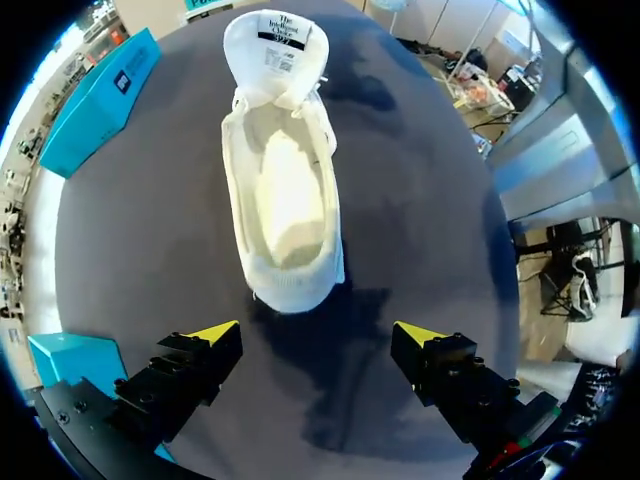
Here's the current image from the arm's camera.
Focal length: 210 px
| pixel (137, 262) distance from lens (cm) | 20.8 |
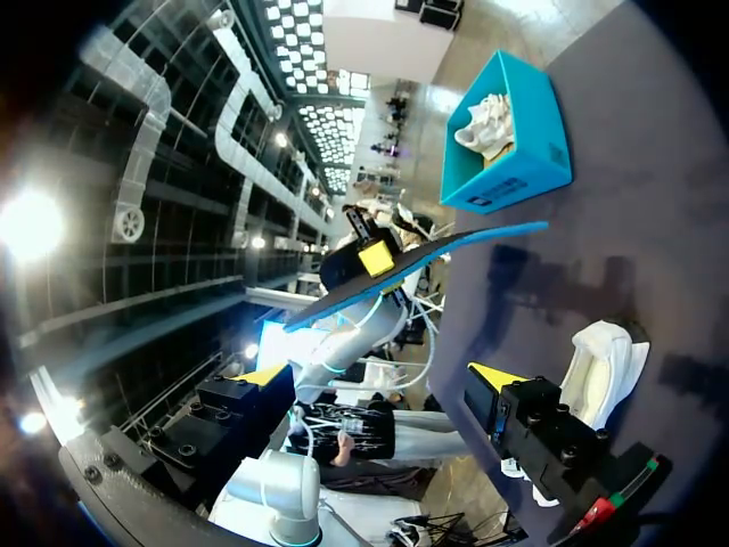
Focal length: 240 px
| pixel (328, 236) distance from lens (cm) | 739.0 |
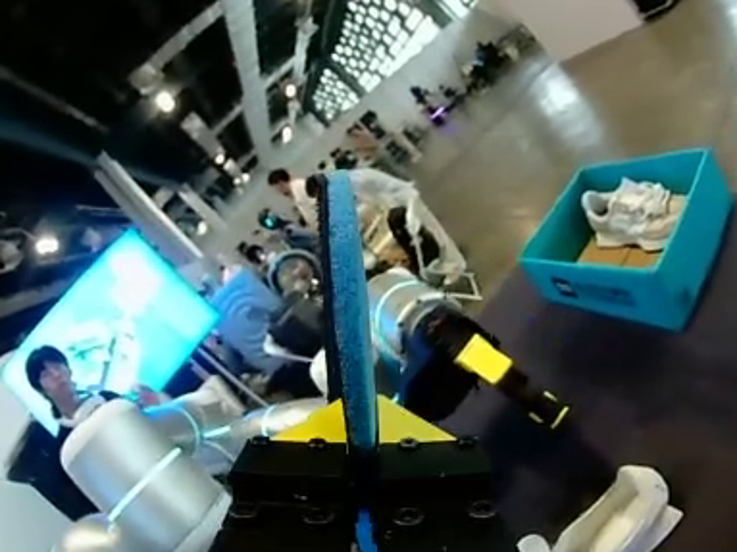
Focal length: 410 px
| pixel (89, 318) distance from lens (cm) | 154.5 |
